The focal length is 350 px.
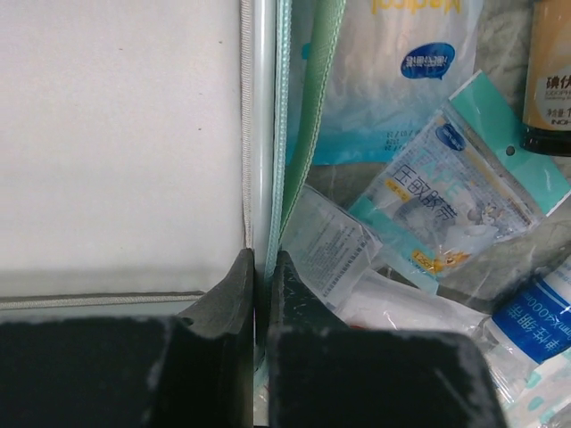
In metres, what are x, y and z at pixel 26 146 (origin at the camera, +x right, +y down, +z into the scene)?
(-0.131, -0.035, 0.175)

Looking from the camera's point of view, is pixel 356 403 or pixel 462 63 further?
pixel 462 63

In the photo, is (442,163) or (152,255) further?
(152,255)

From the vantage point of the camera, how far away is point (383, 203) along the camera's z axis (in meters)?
0.172

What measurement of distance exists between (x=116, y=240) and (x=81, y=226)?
0.066 feet

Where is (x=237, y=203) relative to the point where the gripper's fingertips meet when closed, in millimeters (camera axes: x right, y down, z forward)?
(-18, -24, 30)

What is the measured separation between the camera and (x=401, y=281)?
0.626ft

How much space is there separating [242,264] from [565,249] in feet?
0.594

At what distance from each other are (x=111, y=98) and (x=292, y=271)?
4.73 inches

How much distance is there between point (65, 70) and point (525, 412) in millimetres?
327

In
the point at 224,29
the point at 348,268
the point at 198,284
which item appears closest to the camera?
the point at 224,29

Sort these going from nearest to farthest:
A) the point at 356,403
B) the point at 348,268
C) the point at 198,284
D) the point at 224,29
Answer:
the point at 356,403
the point at 224,29
the point at 348,268
the point at 198,284

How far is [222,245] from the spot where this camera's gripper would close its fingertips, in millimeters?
46

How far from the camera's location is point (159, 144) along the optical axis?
17.0 centimetres

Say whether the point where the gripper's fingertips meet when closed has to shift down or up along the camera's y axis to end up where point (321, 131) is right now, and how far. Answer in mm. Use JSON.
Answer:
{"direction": "up", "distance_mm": 58}

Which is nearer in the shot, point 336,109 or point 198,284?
point 336,109

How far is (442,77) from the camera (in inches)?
6.25

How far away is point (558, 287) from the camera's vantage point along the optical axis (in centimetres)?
17.3

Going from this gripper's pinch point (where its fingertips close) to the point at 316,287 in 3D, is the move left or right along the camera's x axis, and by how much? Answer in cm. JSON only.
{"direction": "right", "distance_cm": 2.3}

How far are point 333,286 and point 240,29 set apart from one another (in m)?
0.128

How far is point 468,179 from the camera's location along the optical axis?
168 mm

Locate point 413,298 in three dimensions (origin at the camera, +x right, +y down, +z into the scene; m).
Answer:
(0.071, 0.045, 0.191)

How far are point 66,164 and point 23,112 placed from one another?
0.030 m

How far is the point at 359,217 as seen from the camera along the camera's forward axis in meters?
0.175

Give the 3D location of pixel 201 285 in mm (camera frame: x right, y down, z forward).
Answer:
(-47, 39, 197)

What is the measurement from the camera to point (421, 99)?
0.533 feet

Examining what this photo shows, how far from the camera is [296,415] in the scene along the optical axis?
0.030m
